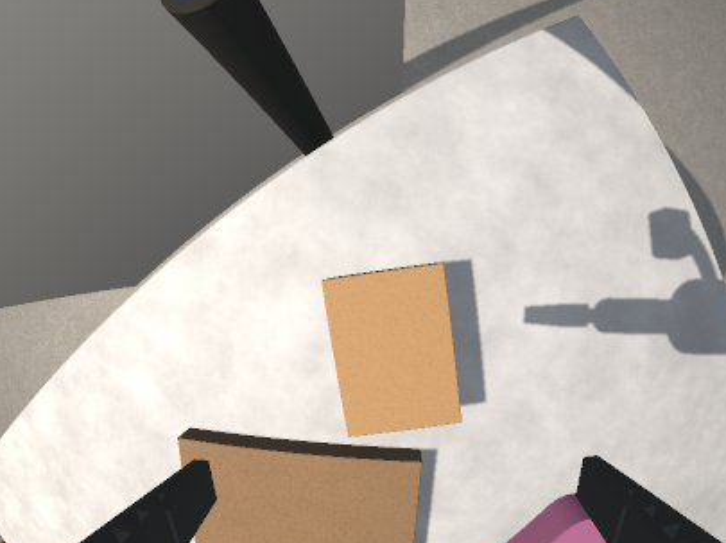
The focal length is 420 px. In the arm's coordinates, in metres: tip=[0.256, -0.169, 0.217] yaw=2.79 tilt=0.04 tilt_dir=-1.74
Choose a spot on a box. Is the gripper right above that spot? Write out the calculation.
Box: at (393, 348)
Where the gripper would land: (396, 335)
Gap right in the picture ≈ -0.003 m
Gap up in the picture ≈ -0.010 m
Picture right, in the arm's axes = (cos(yaw), sin(yaw)) = (cos(2.79), sin(2.79)) = (-0.939, 0.344)
Picture up, in the arm's axes = (-sin(yaw), cos(yaw)) = (-0.344, -0.939)
Move = gap right · picture right + gap up · picture up = -0.003 · (-0.939, 0.344) + (-0.010) · (-0.344, -0.939) = (0.006, 0.008) m
Target = tip + move = (0.256, -0.169) + (0.006, 0.008) = (0.262, -0.161) m
Length of the move = √(0.006² + 0.008²) = 0.010 m
Lined up (within 0.02 m)? 0.010 < 0.02, so yes
